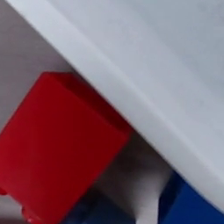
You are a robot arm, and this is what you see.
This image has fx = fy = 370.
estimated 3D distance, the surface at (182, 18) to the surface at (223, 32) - 1.6 centimetres
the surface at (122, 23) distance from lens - 12.9 centimetres
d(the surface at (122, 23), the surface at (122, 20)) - 0.1 centimetres
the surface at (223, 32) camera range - 12.5 centimetres
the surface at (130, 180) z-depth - 13.6 centimetres
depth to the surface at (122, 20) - 13.0 centimetres
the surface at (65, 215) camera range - 11.7 centimetres
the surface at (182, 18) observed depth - 12.7 centimetres
